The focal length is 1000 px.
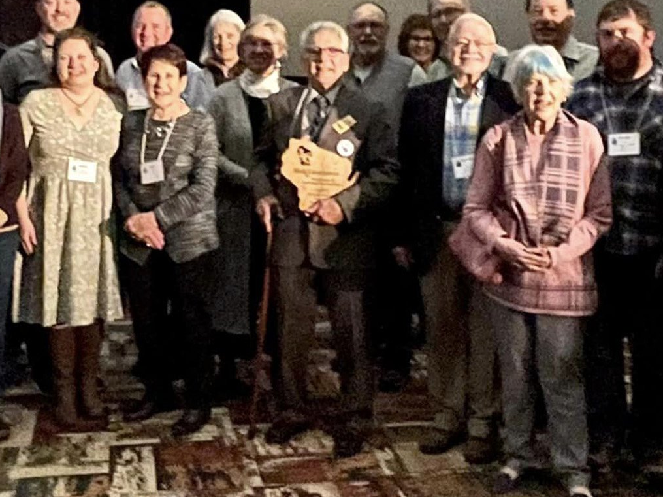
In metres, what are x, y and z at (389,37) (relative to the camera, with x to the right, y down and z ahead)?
(0.32, -1.16, 5.52)

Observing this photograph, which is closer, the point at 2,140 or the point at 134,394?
the point at 2,140

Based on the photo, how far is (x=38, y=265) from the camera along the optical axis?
341 cm

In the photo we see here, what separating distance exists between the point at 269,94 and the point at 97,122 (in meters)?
0.67

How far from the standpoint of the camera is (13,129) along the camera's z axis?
128 inches

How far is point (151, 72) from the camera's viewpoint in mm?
3376

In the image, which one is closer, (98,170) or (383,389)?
(98,170)

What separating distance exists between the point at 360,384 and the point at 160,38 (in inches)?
67.8

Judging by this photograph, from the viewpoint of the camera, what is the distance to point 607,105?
3180 mm

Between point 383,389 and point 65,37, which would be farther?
point 383,389

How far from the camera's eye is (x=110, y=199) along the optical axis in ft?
11.3

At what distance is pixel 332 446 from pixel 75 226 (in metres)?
1.16

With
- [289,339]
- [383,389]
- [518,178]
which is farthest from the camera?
[383,389]

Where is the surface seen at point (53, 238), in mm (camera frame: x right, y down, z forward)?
(-955, -33, 3387)

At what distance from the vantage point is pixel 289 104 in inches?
133

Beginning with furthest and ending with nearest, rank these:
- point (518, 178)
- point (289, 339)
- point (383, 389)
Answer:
point (383, 389)
point (289, 339)
point (518, 178)

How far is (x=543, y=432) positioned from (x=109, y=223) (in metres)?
1.67

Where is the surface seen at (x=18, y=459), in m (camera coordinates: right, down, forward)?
(-1.04, 0.70, 3.29)

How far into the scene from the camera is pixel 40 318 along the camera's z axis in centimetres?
342

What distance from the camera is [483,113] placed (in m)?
3.23

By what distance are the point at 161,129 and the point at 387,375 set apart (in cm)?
149

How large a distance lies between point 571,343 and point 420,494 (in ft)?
2.15

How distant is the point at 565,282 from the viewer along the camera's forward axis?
2950 millimetres
